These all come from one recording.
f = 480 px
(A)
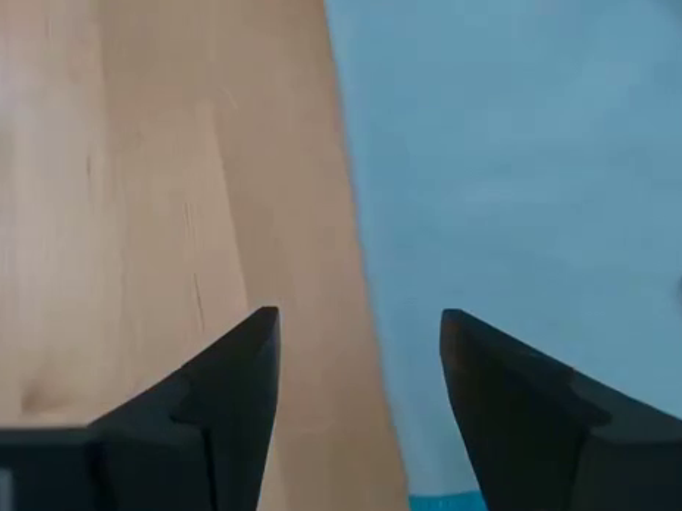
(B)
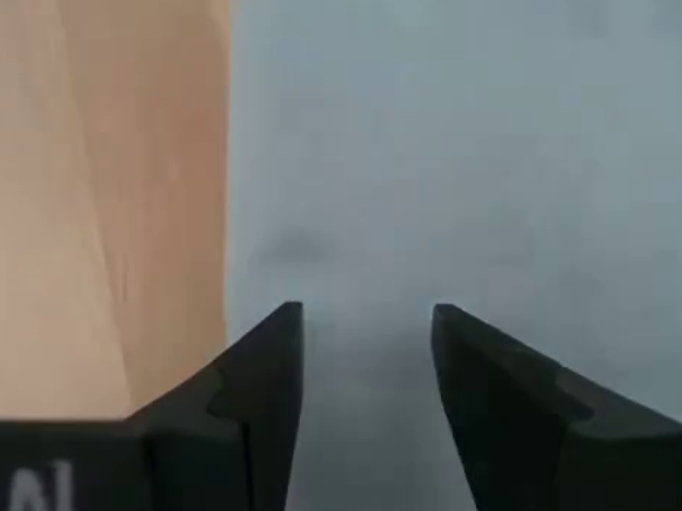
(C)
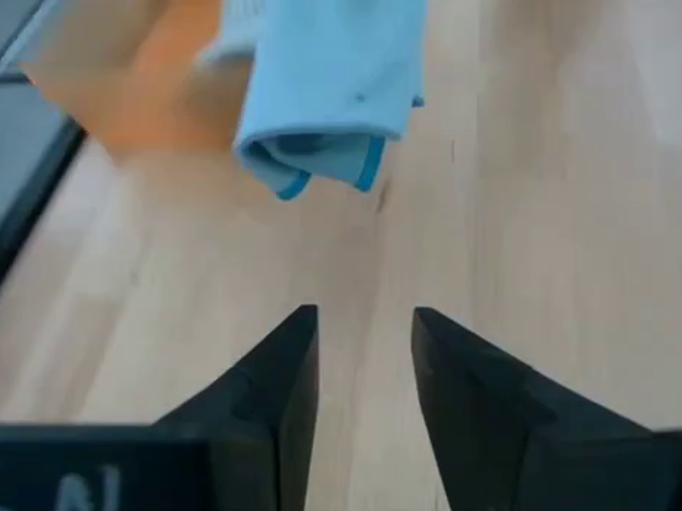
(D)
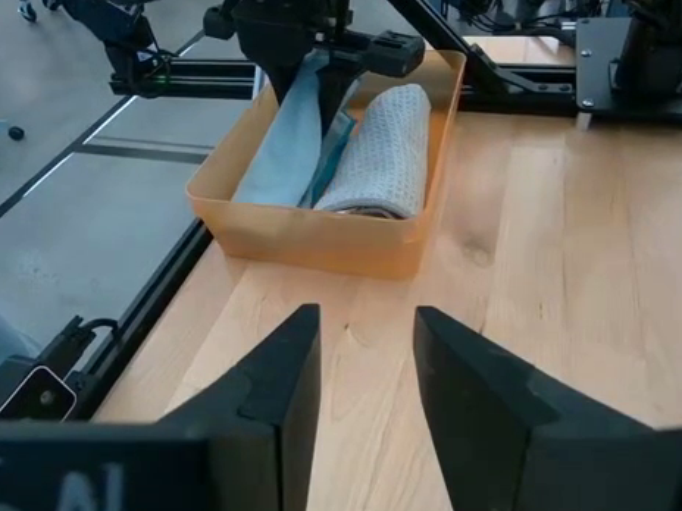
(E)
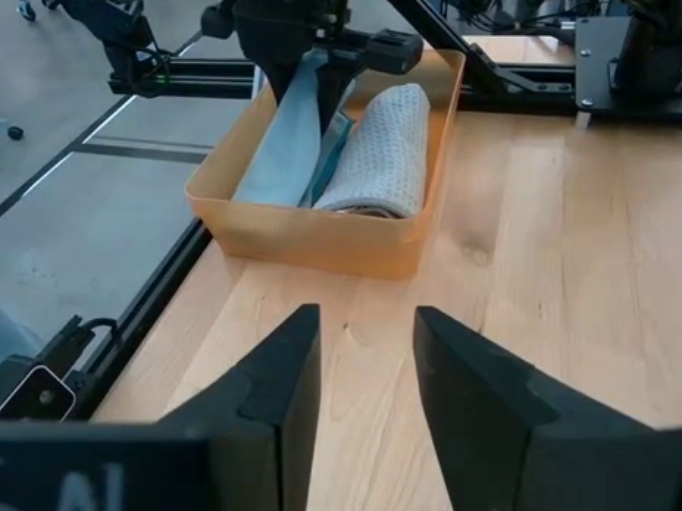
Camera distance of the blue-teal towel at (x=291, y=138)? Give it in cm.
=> 38.8
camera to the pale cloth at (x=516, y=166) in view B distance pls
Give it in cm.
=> 12.4
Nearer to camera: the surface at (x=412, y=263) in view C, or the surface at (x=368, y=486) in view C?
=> surface at (x=368, y=486) in view C
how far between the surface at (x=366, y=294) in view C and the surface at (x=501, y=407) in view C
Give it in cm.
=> 17.9
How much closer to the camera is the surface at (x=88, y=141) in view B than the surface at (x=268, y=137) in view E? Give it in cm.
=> 25.0
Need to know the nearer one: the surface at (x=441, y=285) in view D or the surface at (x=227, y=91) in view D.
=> surface at (x=441, y=285) in view D
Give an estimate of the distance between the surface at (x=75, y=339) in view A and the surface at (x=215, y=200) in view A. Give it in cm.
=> 7.5
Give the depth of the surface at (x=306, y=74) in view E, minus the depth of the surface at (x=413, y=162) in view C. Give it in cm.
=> 8.9
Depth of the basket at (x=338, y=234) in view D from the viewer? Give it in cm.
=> 33.5
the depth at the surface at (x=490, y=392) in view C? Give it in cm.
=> 6.8
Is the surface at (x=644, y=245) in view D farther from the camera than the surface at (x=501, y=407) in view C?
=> yep
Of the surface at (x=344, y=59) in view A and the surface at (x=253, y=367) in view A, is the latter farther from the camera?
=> nope
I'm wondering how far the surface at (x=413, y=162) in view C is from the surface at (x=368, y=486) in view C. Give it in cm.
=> 18.0
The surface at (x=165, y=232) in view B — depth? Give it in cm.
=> 13.2
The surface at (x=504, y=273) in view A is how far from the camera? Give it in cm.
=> 15.8
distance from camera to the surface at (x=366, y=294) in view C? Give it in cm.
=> 24.3
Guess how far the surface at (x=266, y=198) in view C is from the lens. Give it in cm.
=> 29.0
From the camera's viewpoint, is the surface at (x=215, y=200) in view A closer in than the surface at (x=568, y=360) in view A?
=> nope
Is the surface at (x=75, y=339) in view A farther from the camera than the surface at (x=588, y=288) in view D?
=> nope
